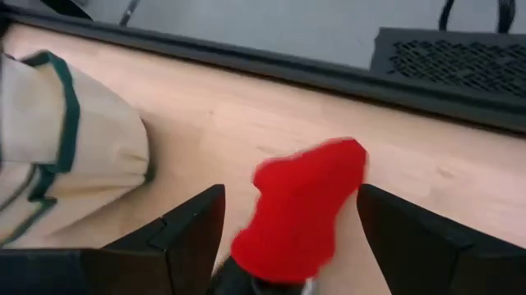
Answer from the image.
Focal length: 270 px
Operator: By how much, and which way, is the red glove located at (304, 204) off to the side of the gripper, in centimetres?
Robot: Looks like 1.3 centimetres right.
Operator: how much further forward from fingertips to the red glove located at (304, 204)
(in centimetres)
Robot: Around 4.1 centimetres to go.
